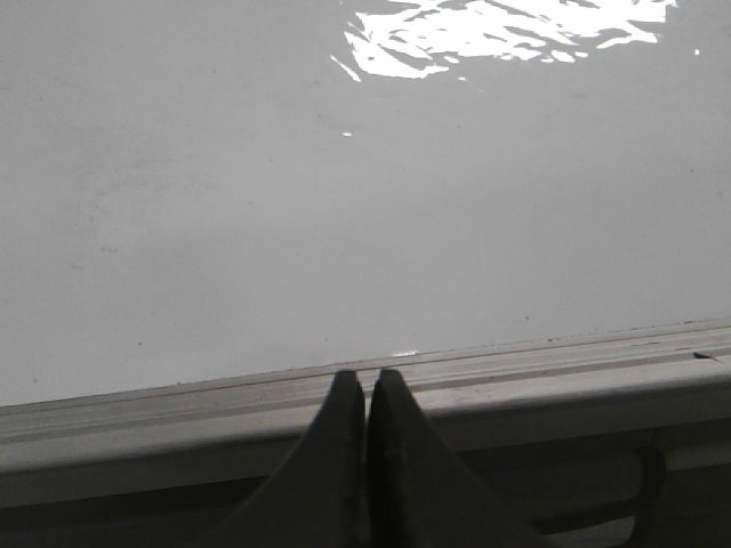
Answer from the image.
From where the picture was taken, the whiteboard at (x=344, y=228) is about 7.2 inches away.
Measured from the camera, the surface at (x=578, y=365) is 6.8 inches away.
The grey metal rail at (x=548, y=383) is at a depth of 6.8 inches.
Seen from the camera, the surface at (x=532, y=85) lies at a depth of 7.8 inches.
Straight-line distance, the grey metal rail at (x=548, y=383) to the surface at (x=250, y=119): 5.0 inches.
